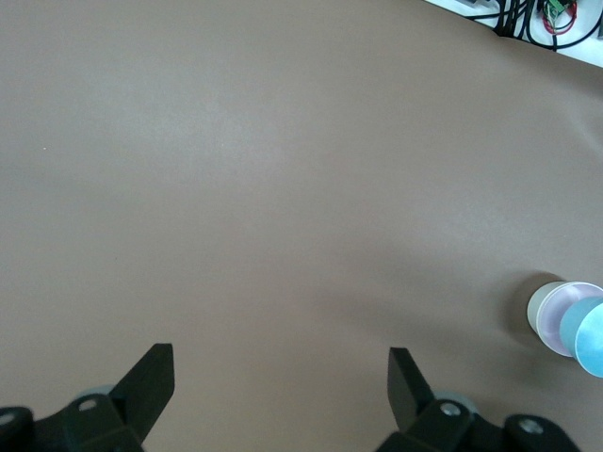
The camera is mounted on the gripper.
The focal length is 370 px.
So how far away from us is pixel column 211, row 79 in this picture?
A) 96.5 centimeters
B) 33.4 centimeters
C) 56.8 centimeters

C

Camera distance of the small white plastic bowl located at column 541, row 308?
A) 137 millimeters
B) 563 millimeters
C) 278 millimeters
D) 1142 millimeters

B

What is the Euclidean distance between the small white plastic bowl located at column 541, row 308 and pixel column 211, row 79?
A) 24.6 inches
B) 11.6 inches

A

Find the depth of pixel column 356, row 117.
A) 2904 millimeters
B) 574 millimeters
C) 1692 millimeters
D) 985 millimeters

B

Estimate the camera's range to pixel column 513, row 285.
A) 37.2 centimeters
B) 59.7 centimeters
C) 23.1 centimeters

B

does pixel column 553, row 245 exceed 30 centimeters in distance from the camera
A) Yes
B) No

A

